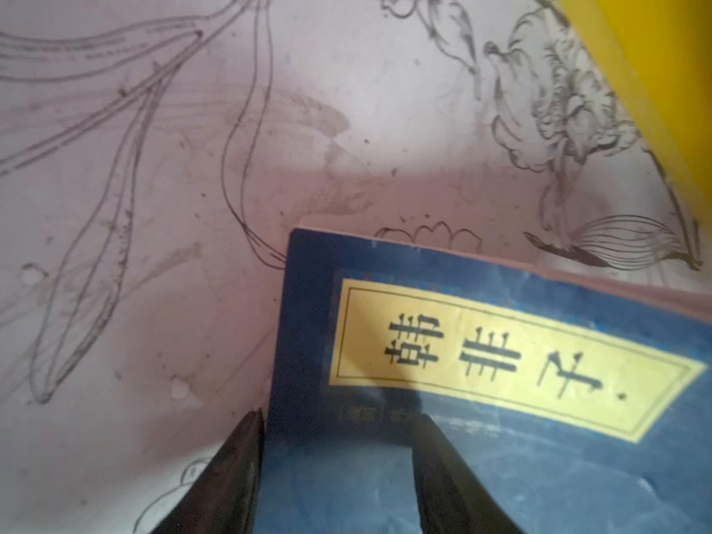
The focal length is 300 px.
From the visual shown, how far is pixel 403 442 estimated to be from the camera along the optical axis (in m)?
0.10

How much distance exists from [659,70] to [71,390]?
277mm

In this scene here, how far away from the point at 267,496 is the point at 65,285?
8.2 centimetres

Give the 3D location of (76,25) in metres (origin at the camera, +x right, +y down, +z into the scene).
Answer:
(-0.063, -0.051, 0.062)

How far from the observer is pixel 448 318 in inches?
3.57

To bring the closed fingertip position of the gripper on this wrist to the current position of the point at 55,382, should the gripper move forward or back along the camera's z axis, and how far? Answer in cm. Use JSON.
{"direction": "back", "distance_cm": 2.4}

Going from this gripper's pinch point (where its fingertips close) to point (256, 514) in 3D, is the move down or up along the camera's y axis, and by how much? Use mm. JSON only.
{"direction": "down", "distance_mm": 26}

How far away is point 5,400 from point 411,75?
0.479 ft

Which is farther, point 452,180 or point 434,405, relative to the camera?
point 452,180

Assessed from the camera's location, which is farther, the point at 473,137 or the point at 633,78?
the point at 633,78

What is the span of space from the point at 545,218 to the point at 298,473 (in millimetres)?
161

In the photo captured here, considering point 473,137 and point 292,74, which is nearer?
point 292,74

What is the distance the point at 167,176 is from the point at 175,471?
0.08 metres

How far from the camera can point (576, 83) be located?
15.8 centimetres

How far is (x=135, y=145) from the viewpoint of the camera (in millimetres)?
71

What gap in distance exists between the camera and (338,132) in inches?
3.85

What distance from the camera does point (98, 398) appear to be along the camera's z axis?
3.00 inches

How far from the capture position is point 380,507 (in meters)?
0.10

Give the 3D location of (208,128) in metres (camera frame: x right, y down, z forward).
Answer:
(-0.040, -0.035, 0.079)

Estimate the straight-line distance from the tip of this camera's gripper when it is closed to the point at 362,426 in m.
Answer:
0.009

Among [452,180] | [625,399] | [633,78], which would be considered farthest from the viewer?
[633,78]

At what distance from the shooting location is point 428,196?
0.12 meters

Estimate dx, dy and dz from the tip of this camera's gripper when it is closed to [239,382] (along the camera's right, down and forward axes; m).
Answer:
(-0.031, -0.014, 0.000)

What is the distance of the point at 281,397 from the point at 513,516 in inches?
3.51

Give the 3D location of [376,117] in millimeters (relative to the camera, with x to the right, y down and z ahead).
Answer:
(7, -49, 104)

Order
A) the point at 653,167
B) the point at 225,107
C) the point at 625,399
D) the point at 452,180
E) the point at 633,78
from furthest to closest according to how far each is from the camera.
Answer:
the point at 653,167 > the point at 633,78 > the point at 452,180 > the point at 625,399 > the point at 225,107

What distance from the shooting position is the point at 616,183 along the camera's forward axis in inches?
7.66
